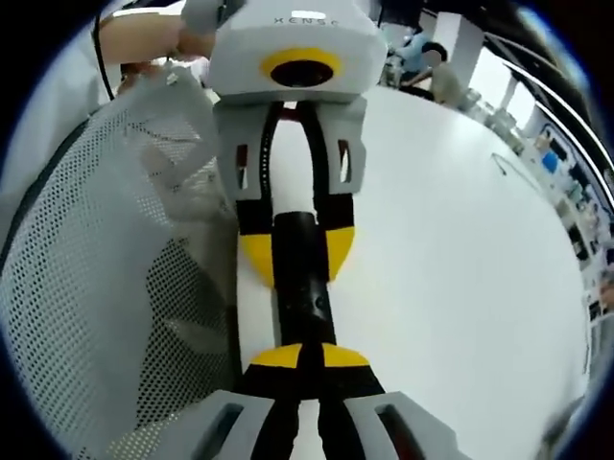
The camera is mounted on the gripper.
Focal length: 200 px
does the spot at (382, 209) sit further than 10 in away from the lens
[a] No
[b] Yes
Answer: [a] No
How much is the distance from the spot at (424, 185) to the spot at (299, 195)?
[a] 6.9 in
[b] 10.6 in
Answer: [a] 6.9 in
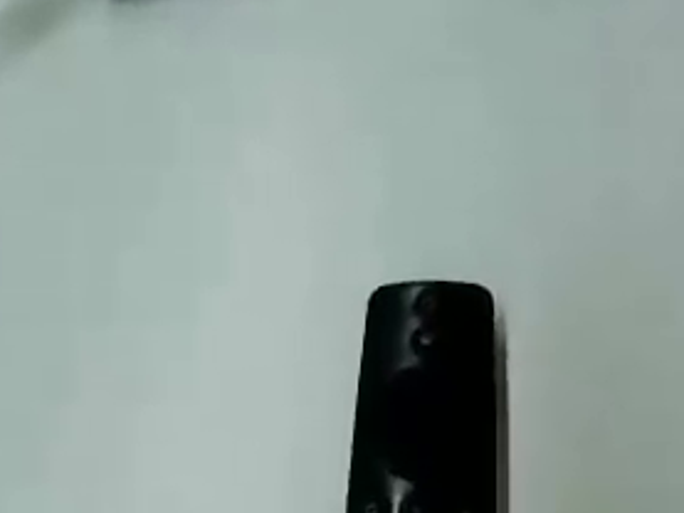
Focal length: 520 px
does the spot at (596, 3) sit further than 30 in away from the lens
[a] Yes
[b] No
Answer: [b] No
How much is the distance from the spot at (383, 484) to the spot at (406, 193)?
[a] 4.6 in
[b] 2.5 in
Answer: [a] 4.6 in
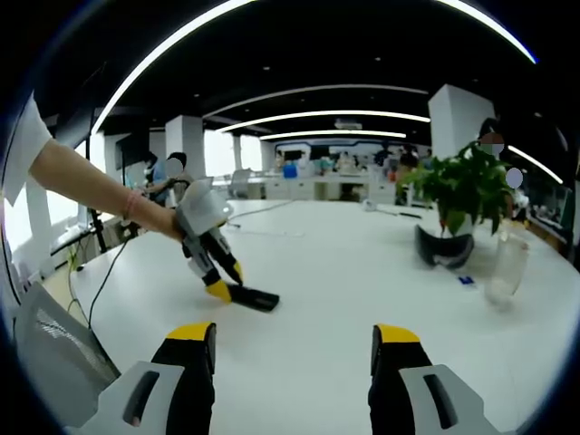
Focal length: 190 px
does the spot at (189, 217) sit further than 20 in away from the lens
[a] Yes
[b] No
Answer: [b] No
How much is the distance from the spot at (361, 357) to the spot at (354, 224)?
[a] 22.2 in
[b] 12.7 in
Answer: [a] 22.2 in
